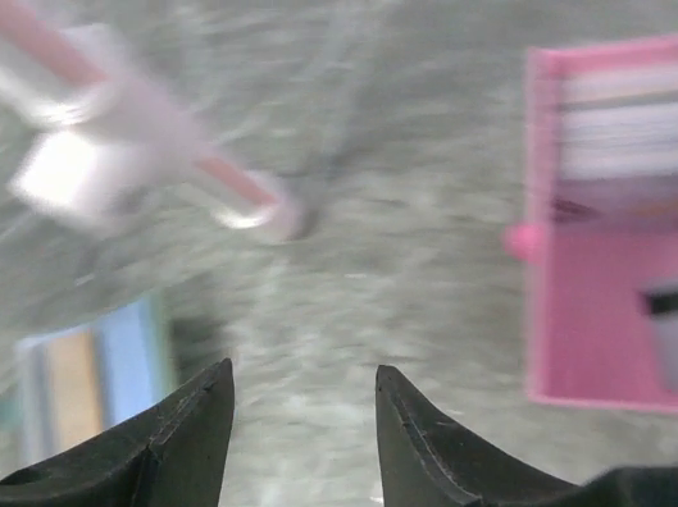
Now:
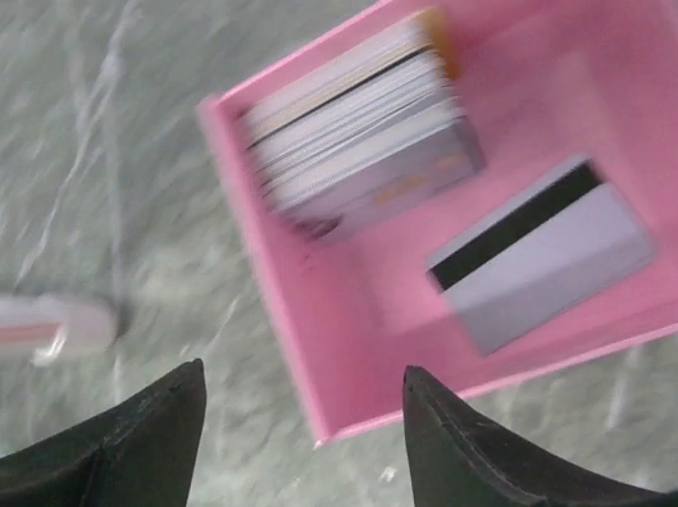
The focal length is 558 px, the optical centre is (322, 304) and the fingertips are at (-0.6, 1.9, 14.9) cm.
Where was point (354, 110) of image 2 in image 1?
out of view
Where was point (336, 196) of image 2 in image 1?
[616, 189]
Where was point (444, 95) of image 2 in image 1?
out of view
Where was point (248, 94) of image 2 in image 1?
[580, 61]
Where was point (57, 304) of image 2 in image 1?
[265, 182]
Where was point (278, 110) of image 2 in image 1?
[601, 89]
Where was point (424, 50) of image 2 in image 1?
out of view
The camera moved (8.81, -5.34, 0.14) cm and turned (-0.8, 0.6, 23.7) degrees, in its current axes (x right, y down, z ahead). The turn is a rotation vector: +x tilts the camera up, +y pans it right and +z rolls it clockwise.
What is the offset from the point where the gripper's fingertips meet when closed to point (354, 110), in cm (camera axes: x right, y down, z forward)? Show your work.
Match in image 1: out of view, so can't triangulate
Depth by eye ≈ 22.6 cm
Right of the camera = (x - centre x) * depth / focal length = (354 - 322) * 22.6 / 558 = 1.3 cm
Down from the camera = (y - centre y) * depth / focal length = (110 - 304) * 22.6 / 558 = -7.9 cm
From the fingertips = (right, down, depth) - fingertips = (1.3, -7.9, 22.6) - (-0.6, 1.9, 14.9) = (1.9, -9.8, 7.7) cm
Would the fingertips close on that exact spot? no
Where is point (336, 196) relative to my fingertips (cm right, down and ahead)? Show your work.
Match in image 1: (616, 189)
Lens distortion: small
Without the rotation = (616, 189) rotated by (0.8, -0.6, -23.7) degrees = (538, 74)
Shift in x = 538 - 336 = 202 px
Pixels from centre = 538 - 322 = 216 px
Depth = (focal length * move right - pixels from centre * move ahead) / shift = (558 * 8.81 - 216 * 0.14) / 202 = (4915.98 - 30.24) / 202 = 4885.74 / 202 = 24.2 cm
Right of the camera = (x - centre x) * depth / focal length = (336 - 322) * 24.2 / 558 = 0.6 cm
Down from the camera = (y - centre y) * depth / focal length = (196 - 304) * 24.2 / 558 = -4.7 cm
From the fingertips = (right, down, depth) - fingertips = (0.6, -4.7, 24.2) - (-0.6, 1.9, 14.9) = (1.2, -6.6, 9.3) cm
Would the fingertips close on that exact spot? no
